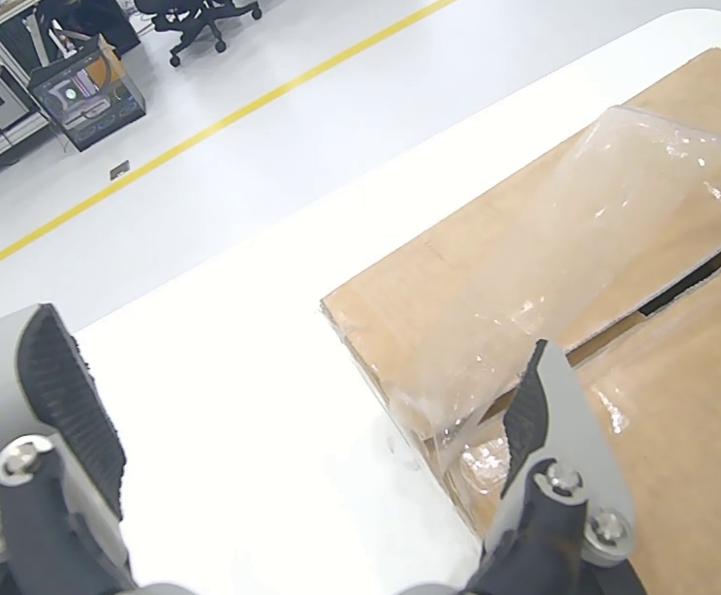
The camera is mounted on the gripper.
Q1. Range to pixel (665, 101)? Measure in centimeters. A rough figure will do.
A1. 30 cm.

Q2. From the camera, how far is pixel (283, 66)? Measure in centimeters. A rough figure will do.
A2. 240 cm.

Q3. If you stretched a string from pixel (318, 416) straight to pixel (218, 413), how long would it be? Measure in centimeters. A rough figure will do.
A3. 11 cm.

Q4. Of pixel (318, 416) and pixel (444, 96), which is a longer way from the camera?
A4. Pixel (444, 96).

